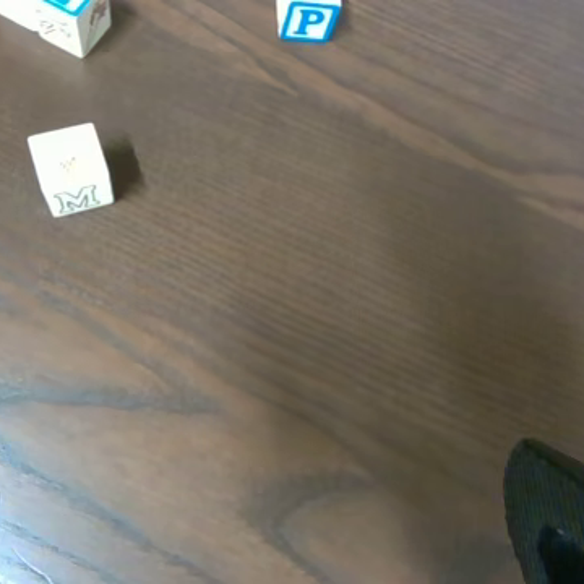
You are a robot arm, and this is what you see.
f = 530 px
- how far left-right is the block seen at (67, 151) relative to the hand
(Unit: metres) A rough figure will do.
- left by 0.08 metres
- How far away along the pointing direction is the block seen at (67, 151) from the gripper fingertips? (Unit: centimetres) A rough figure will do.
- 17 centimetres
